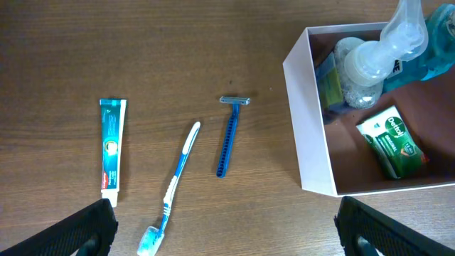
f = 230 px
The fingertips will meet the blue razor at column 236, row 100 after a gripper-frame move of 1.2 cm right, 3.6 cm down and 24.0 cm forward.
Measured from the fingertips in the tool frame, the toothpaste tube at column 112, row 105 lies 16.0 cm left, 4.0 cm down and 22.9 cm forward.
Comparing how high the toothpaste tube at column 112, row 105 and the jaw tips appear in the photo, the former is higher.
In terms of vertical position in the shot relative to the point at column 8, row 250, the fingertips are further up.
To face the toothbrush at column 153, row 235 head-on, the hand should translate 9.4 cm left and 17.7 cm down.
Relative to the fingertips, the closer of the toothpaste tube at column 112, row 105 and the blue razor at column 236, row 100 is the blue razor.
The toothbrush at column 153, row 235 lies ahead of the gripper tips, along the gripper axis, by 13.1 cm.
